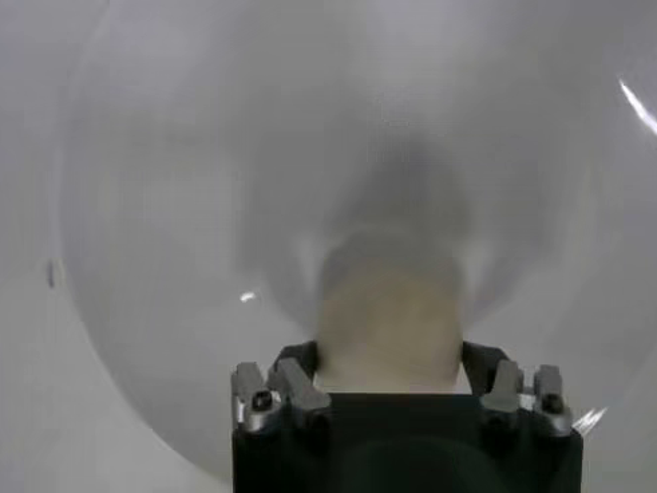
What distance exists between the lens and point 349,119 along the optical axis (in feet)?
0.733

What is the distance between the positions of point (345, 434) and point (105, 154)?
0.166m

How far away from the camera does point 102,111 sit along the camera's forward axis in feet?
0.685

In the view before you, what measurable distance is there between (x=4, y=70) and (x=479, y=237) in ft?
0.818

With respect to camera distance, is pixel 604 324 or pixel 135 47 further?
pixel 604 324

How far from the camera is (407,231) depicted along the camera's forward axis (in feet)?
0.772

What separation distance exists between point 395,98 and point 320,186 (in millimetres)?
59

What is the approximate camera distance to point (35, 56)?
0.738ft

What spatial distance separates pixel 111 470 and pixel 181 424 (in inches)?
1.80

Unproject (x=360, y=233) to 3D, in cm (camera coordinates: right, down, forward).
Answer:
(1.8, -0.7, 23.3)

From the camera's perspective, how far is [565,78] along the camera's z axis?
8.55 inches

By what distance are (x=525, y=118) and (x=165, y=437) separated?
0.838 ft

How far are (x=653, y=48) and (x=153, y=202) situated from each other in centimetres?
26.0

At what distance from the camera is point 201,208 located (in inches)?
8.89

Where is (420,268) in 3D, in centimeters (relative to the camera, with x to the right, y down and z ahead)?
(5.3, 1.2, 24.4)

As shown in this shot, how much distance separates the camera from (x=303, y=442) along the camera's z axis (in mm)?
136

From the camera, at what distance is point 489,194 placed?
22.9cm

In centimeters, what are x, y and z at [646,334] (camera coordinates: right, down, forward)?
(18.4, 5.1, 23.5)

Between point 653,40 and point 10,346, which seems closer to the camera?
point 653,40

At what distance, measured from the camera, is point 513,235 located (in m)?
0.232
